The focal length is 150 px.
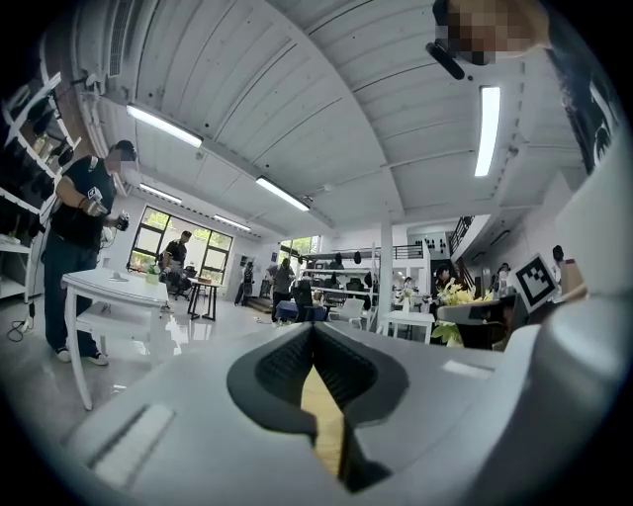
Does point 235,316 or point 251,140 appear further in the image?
point 235,316

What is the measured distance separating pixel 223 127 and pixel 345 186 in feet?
7.597

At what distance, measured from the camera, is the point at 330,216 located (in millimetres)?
4060

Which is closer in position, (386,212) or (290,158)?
(290,158)

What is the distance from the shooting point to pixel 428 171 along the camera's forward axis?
1925 millimetres

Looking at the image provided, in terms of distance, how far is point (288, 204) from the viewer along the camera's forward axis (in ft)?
11.906

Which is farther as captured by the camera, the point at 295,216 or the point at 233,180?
the point at 295,216

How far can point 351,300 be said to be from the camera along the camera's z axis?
2.744 metres

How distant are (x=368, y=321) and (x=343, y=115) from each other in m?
3.248

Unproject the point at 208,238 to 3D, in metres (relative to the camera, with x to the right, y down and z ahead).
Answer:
(-3.780, -0.430, 4.738)

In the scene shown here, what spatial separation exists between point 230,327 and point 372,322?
2.881 m

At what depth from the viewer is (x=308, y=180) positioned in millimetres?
2702

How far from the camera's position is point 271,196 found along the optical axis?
3.343 metres

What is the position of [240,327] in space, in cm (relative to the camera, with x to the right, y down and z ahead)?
(-148.0, 158.8, 269.1)

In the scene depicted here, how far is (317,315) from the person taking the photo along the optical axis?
255.0 cm

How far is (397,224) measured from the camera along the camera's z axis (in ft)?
11.022

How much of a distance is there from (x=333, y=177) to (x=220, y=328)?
3.512 meters
